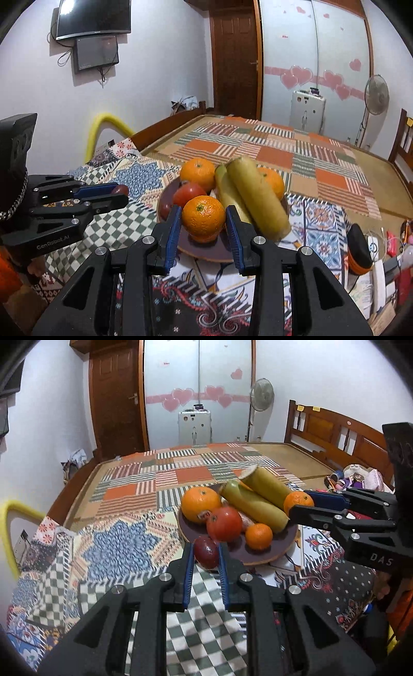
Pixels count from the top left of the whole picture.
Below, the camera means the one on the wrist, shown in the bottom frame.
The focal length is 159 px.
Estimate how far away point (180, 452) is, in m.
1.120
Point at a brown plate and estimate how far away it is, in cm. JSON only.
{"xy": [281, 546], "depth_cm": 19.6}
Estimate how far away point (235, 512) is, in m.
0.204
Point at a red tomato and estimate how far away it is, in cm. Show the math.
Pixel: (224, 524)
Opposite edges: (206, 531), (240, 516)
Apparent size = sqrt((240 - 206)^2 + (531 - 516)^2) = 37 px
Actual size: about 4.8 cm
Distance = focal length * actual size / apparent size = 159 * 4.8 / 37 = 20.6 cm
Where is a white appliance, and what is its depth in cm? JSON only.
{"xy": [195, 426], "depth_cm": 158.1}
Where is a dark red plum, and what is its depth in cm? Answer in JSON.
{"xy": [206, 553], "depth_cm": 11.2}
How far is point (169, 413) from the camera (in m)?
1.725
